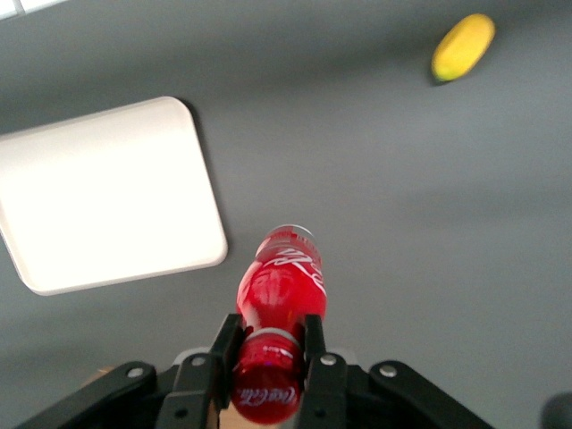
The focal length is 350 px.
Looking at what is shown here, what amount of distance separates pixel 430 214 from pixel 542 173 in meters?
0.160

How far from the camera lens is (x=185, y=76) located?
1.601 feet

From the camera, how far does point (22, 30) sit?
493 mm

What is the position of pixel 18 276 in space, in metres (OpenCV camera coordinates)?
(-0.471, 0.107, 0.591)

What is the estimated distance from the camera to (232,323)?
141mm

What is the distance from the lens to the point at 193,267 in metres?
0.559

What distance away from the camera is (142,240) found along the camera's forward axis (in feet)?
1.817

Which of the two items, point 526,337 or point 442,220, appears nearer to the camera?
point 442,220

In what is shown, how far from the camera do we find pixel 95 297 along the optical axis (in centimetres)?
58.8

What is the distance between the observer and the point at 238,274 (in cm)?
55.6

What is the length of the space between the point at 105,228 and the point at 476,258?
58.4 centimetres

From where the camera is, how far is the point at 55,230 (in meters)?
0.562

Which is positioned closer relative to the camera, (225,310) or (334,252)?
(334,252)

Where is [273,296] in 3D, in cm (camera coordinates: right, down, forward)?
(-0.7, 3.7, 15.7)

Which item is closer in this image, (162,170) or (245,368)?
(245,368)

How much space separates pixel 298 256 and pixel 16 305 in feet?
2.150

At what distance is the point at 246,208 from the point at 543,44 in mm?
453

